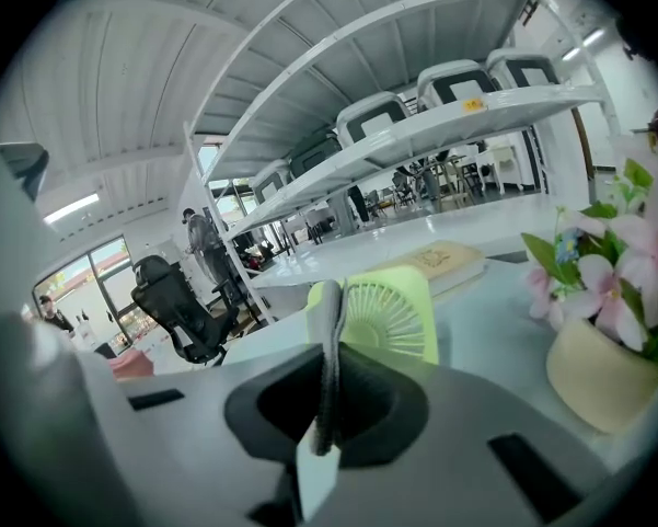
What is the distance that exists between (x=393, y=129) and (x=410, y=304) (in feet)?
1.59

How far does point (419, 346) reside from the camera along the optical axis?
0.395ft

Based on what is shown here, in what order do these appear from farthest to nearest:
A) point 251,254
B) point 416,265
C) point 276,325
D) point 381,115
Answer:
1. point 251,254
2. point 381,115
3. point 276,325
4. point 416,265

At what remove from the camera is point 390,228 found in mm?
992

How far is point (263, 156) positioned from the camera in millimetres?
1014

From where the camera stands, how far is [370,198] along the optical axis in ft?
14.45

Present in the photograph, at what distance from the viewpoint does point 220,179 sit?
1.00 metres

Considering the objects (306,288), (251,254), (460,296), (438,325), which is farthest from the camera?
(251,254)

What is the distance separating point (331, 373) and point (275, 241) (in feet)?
17.35

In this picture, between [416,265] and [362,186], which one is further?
[362,186]

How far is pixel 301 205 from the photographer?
1267 millimetres

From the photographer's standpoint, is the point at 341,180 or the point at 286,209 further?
the point at 286,209

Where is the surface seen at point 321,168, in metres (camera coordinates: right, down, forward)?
(-0.027, -0.329, 0.519)

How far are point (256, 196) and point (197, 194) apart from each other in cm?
411.1

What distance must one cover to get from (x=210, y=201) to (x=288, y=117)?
0.74m

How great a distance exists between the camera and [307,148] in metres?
0.71

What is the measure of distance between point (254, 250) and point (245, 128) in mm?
4238

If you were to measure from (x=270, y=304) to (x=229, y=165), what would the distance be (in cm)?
186.8

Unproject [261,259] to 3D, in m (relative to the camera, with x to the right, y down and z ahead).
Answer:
(-1.951, -0.123, 4.520)

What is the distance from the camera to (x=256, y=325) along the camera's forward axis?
72.25 inches

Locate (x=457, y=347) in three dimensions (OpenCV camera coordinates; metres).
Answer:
(0.163, 0.108, 0.165)

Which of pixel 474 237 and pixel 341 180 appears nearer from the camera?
pixel 474 237

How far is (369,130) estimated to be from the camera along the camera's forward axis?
544 mm
